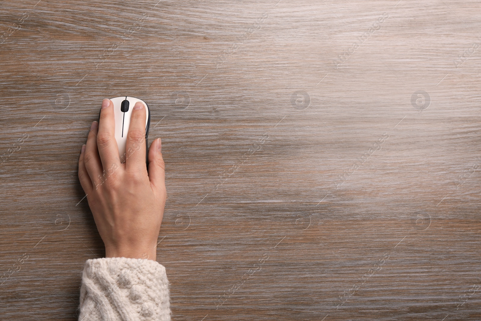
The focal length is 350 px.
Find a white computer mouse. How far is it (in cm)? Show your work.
Location: (125, 122)
Edges: (124, 162), (125, 96)
Size in the image = sqrt((125 - 124)**2 + (162 - 96)**2) = 66 px
Physical size ~ 7.2 cm
Depth = focal length * physical size / size in the image = 350 * 7.2 / 66 = 38.2 cm
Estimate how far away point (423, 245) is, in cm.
40.9
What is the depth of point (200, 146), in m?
0.401
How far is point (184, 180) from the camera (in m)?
0.399
